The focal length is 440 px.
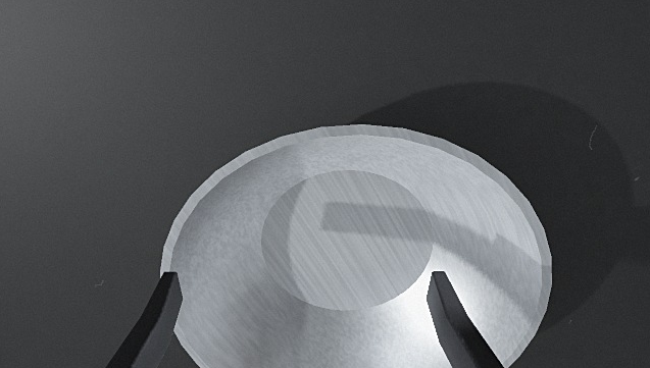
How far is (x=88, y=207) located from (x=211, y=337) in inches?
2.85

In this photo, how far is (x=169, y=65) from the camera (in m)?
0.15

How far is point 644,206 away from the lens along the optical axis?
0.17m

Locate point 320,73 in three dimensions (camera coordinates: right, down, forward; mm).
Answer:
(-2, -37, 149)

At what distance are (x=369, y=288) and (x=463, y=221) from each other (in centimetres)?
5.1

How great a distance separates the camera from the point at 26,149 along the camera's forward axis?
0.16 meters

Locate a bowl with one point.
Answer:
(352, 270)

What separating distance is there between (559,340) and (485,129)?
0.376 feet

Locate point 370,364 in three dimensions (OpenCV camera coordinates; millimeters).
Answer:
(19, 76, 188)

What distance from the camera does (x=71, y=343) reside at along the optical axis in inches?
8.28

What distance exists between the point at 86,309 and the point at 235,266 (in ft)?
0.28

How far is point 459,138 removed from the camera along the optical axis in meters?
0.16

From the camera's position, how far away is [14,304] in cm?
19.8

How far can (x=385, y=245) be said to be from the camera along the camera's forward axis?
177mm

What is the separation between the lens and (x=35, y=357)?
0.706ft
